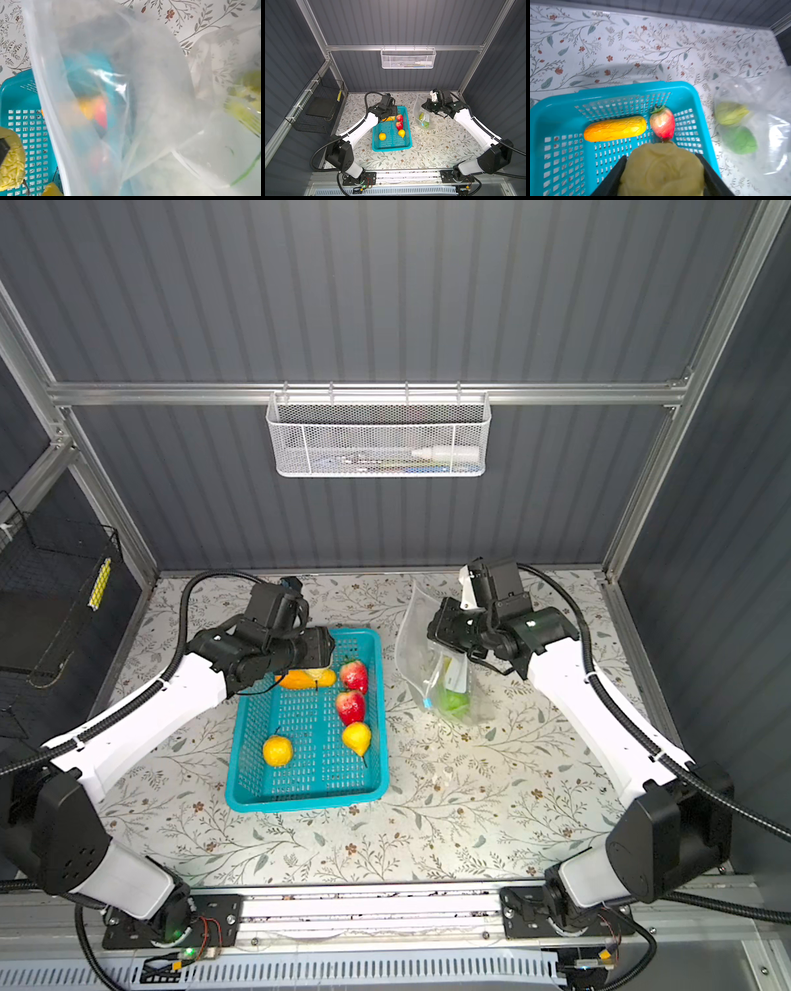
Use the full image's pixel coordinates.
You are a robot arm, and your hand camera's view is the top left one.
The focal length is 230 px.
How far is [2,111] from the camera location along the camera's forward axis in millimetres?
396

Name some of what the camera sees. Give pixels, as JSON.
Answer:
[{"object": "zipper strip", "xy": [48, 96]}]

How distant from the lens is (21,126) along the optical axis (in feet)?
1.383

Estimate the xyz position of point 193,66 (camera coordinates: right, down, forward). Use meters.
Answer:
(0.083, -0.041, 0.325)

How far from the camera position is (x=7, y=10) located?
1.965 ft

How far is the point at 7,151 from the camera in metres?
0.230

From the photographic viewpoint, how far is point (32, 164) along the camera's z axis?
437 millimetres

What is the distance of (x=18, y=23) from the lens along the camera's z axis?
0.562m

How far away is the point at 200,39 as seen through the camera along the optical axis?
323 millimetres

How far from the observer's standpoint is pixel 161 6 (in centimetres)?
35.6

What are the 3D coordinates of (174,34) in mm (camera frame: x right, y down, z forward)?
(62, -88, 343)
